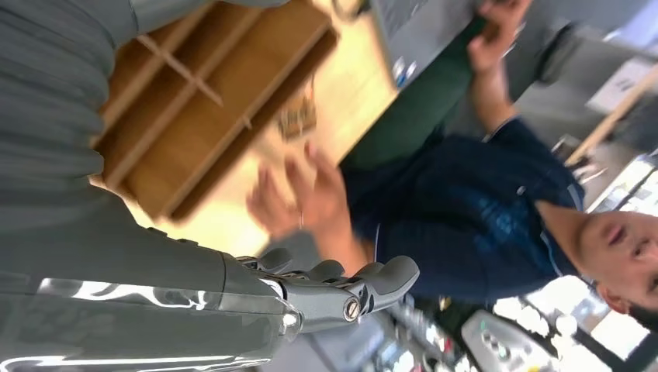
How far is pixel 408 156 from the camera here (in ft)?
2.593

